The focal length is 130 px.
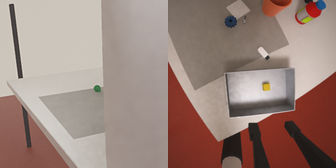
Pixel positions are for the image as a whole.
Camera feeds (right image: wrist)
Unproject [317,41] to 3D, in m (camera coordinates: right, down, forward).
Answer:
(0.258, -0.162, 0.427)

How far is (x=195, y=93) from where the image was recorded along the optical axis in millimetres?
395

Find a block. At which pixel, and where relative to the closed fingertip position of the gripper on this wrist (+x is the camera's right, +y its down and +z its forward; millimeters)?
[266,86], offset (24, -36, 271)

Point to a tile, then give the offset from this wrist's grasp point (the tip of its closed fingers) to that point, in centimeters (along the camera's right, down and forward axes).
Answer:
[238, 9], offset (-6.4, -29.7, 23.6)

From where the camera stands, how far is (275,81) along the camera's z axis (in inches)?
16.61

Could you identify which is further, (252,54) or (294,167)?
(294,167)

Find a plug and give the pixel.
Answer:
(263, 53)

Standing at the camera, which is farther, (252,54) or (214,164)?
(214,164)

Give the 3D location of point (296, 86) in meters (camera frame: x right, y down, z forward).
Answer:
(0.160, 0.007, 0.439)

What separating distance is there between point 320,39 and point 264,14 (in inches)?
9.38

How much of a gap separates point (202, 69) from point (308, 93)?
1421 mm

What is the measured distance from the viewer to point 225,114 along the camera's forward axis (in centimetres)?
41.9

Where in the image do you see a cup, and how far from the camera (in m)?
(274, 8), 0.311 m

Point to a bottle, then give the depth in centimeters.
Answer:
(310,12), 31.2 centimeters

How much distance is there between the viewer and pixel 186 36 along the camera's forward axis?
0.36 metres

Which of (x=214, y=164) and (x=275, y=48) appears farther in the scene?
(x=214, y=164)

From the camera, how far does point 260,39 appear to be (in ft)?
1.31

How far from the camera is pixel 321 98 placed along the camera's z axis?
5.015ft

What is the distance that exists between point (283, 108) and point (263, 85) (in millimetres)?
100

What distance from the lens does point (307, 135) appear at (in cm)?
159.2

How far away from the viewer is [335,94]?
5.123 feet

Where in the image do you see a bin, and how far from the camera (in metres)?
[254,95], 0.419 metres

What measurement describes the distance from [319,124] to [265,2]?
5.892 feet
